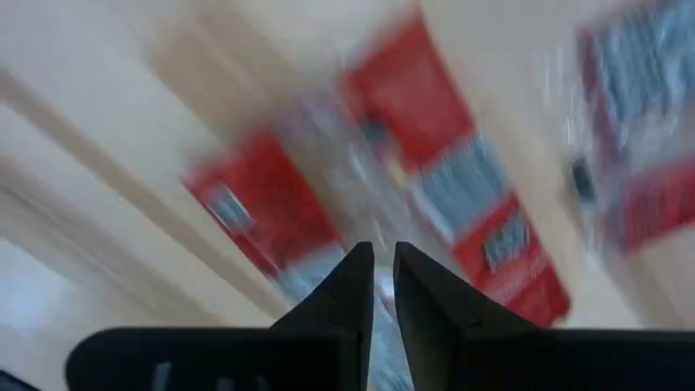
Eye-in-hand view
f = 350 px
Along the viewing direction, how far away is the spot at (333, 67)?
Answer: 5.1 inches.
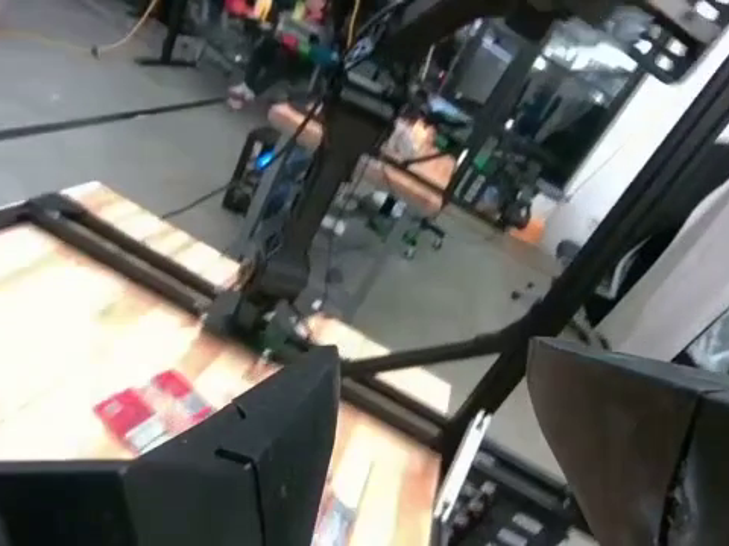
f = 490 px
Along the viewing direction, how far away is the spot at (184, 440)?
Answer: 2.6 inches.
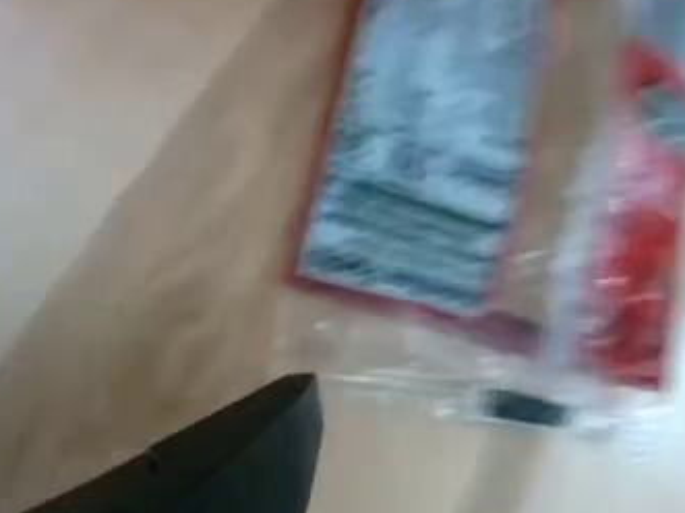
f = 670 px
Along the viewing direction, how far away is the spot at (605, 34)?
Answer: 7.6 inches.
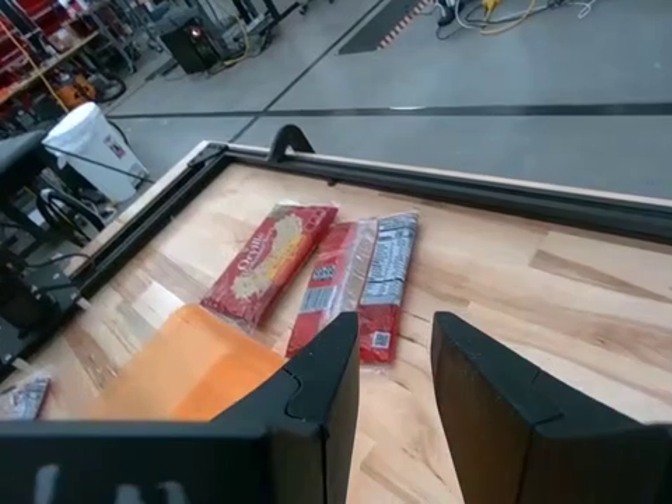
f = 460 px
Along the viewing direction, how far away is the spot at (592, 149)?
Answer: 73.0 inches.
